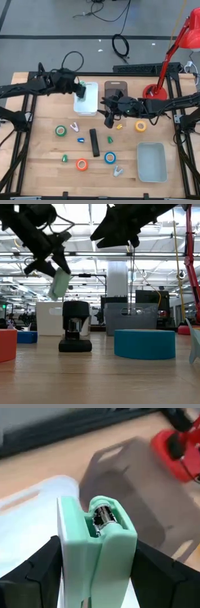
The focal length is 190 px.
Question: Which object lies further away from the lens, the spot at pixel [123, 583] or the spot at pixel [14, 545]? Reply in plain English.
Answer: Of the spot at pixel [123, 583] and the spot at pixel [14, 545], the one farther from the camera is the spot at pixel [14, 545].

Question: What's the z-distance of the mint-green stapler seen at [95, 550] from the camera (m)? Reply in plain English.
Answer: The distance from the camera to the mint-green stapler seen at [95, 550] is 0.082 m.

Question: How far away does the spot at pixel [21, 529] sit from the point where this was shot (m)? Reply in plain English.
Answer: Seen from the camera, the spot at pixel [21, 529] lies at a depth of 0.254 m.

